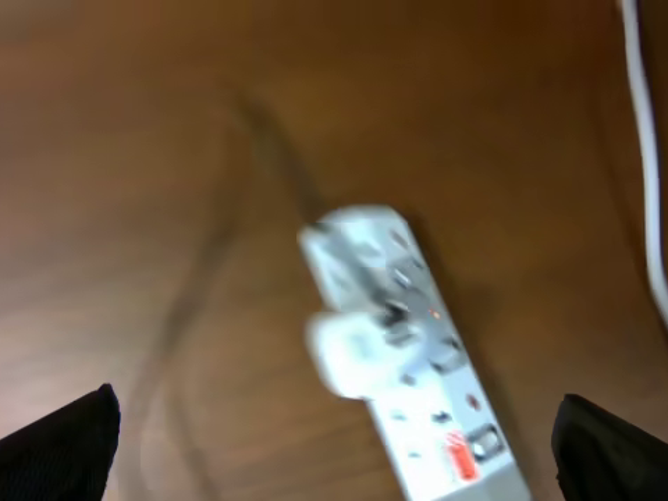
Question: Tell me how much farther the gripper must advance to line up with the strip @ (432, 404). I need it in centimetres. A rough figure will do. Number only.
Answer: 13

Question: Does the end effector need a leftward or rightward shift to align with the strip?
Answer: right

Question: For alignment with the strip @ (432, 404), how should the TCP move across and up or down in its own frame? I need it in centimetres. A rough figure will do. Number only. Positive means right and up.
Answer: 6, -12

